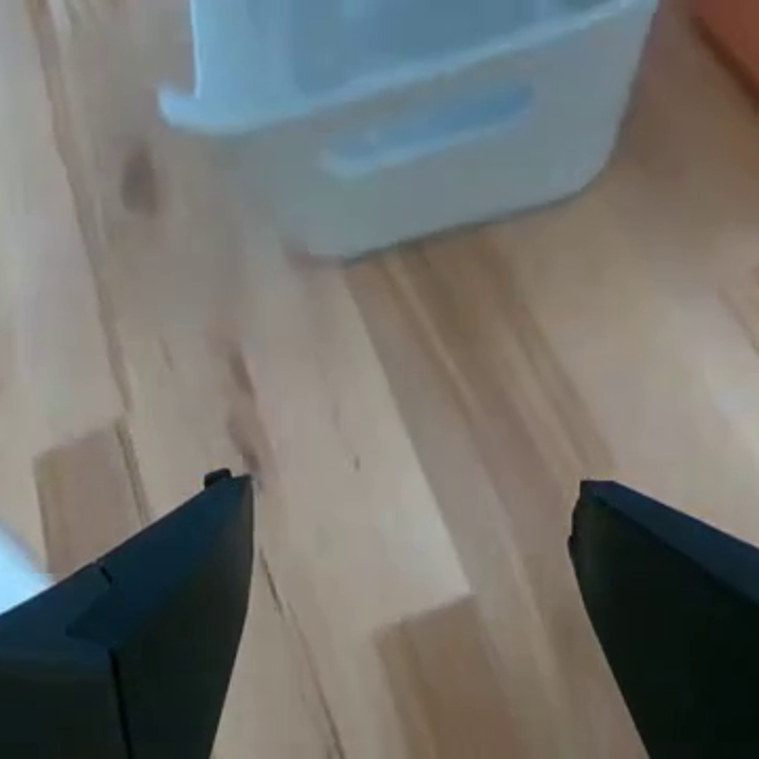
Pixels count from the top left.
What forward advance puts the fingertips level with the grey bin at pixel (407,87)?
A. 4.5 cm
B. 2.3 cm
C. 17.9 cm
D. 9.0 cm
D. 9.0 cm

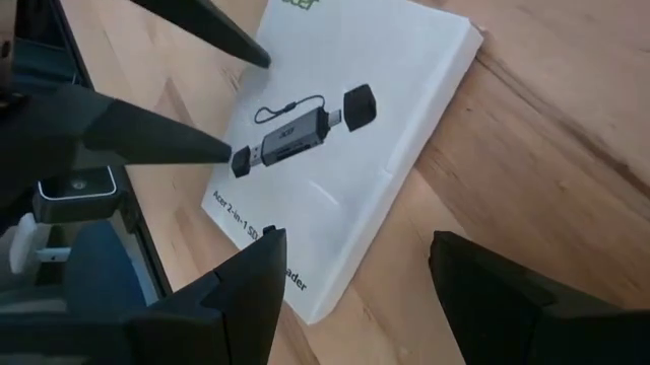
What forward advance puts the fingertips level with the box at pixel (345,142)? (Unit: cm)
2.0 cm

